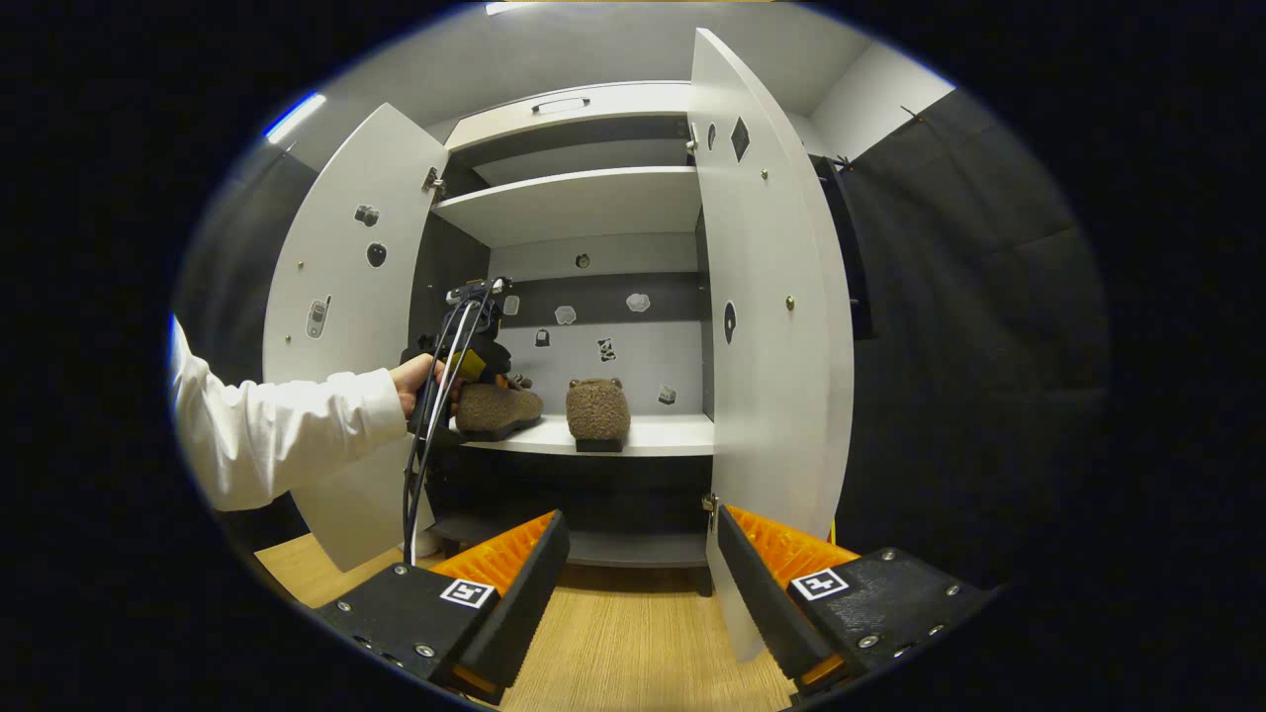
Relative to the camera, the brown fuzzy shoe near [599, 418] sits at a depth of 0.362 metres.
